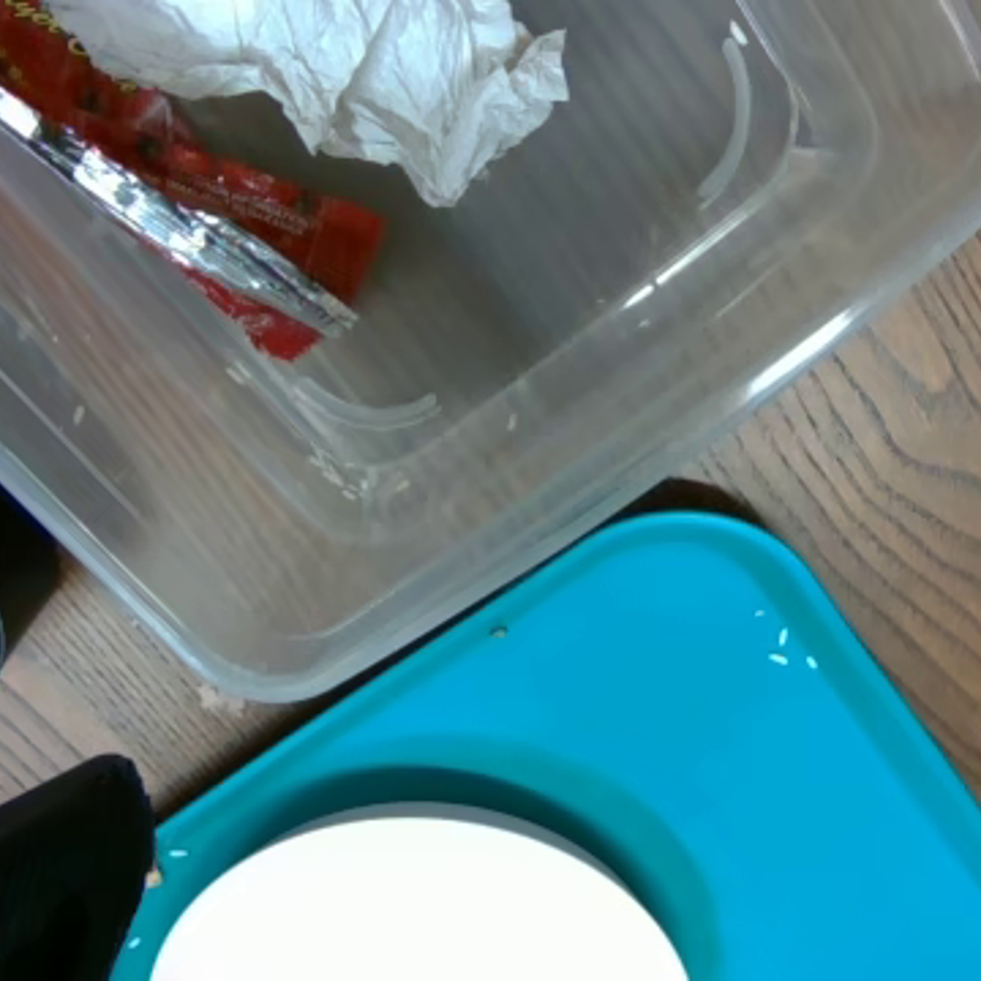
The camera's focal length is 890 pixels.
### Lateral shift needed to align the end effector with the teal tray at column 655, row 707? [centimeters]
2.6 cm right

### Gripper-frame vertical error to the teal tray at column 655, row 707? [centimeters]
11.7 cm down

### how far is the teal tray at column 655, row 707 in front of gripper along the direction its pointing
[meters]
0.157 m

